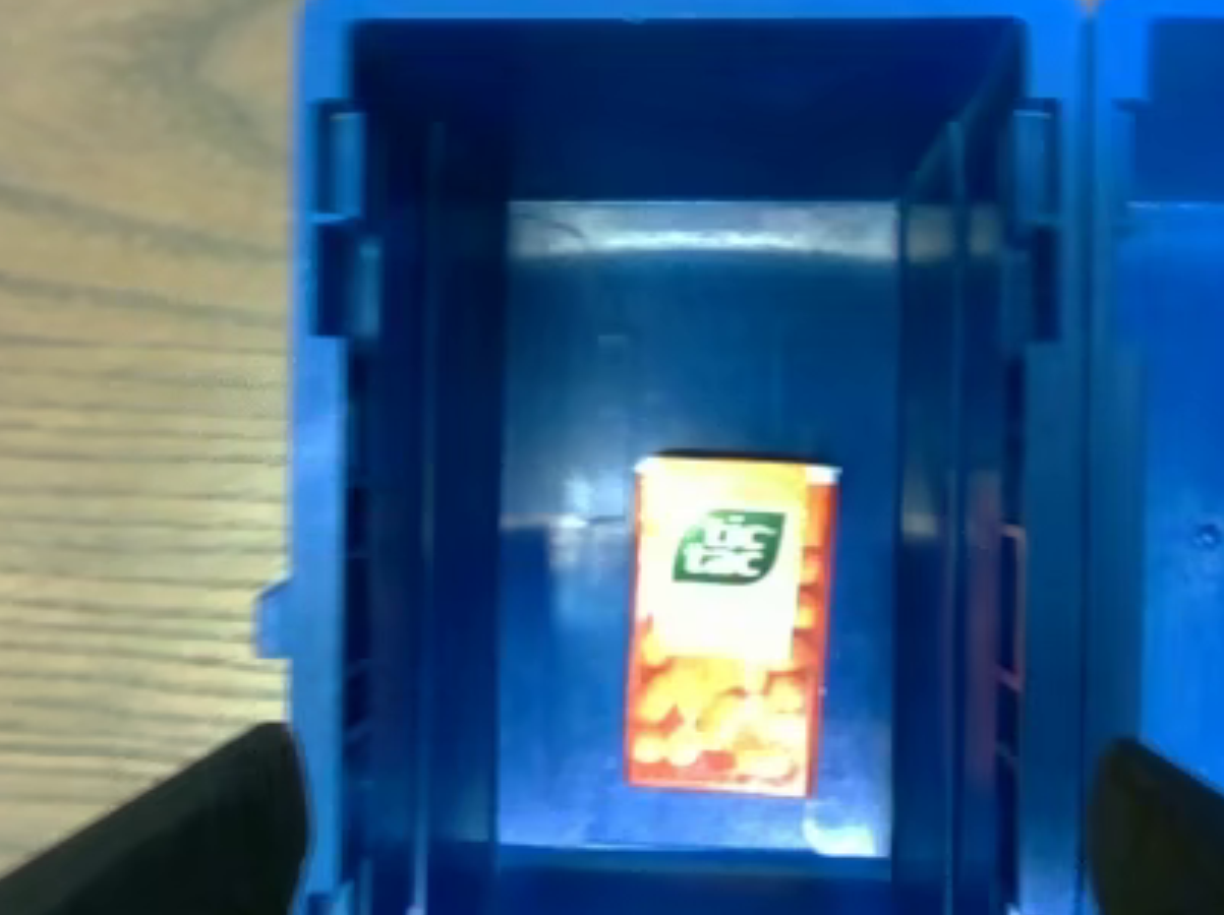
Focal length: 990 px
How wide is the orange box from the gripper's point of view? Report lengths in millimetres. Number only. 31
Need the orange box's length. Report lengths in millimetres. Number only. 54
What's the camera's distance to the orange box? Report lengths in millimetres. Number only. 165
